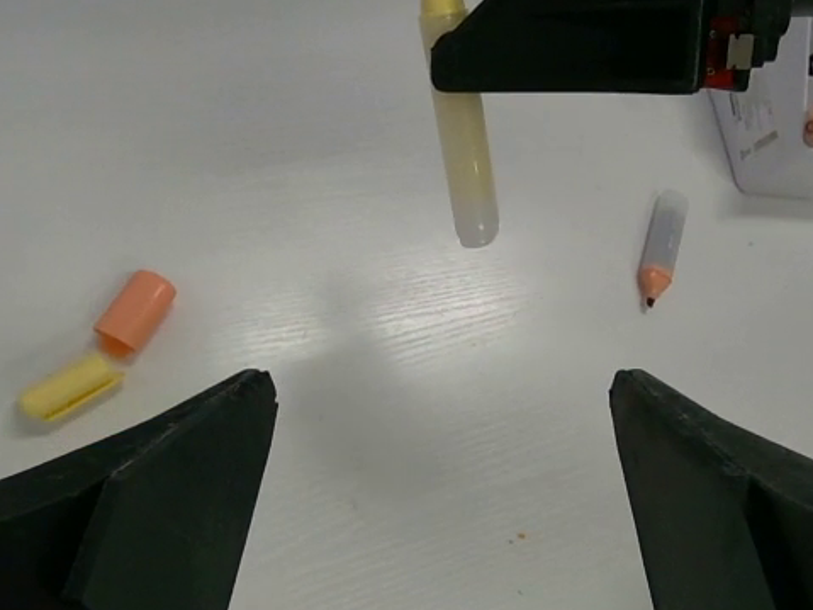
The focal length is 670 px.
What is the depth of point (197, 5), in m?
0.425
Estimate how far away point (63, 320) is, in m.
0.332
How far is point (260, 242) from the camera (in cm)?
38.5
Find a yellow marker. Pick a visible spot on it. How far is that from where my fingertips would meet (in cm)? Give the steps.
Where the fingertips would meet: at (440, 381), depth: about 14.9 cm
Yellow marker: at (90, 376), depth: about 30.9 cm
Forward = object depth - fingertip depth = 30.9 - 14.9 = 16.0 cm
Right of the fingertips: about -17.1 cm
Down from the fingertips: about 1.5 cm
Total distance = sqrt(forward^2 + right^2 + down^2) = sqrt(16.0^2 + (-17.1)^2 + 1.5^2) = 23.5 cm
